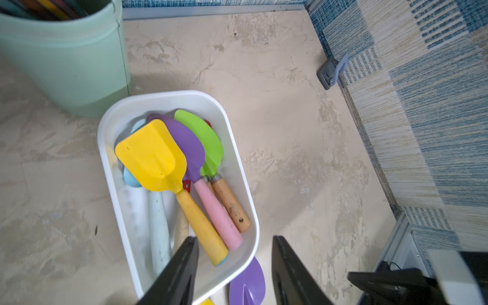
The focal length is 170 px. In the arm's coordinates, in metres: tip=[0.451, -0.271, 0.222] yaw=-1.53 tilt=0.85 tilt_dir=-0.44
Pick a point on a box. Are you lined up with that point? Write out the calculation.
Box: pixel (163, 95)
Spot straight below the gripper: (180, 216)
Gap right in the picture ~ -0.039 m
Gap up in the picture ~ 0.145 m
Picture right, in the arm's axes = (cos(yaw), sin(yaw)) = (cos(-1.53), sin(-1.53)) = (0.041, -0.999)
Picture up, in the arm's axes = (-sin(yaw), cos(yaw)) = (0.999, 0.041)
Move = gap right * picture right + gap up * picture up = -0.039 * (0.041, -0.999) + 0.145 * (0.999, 0.041) = (0.143, 0.045) m
Target = tip + move = (0.451, -0.271) + (0.143, 0.045) = (0.594, -0.226) m
Distance to move = sqrt(0.143**2 + 0.045**2) = 0.150 m
Lined up (within 0.02 m)? 0.150 >= 0.02, so no
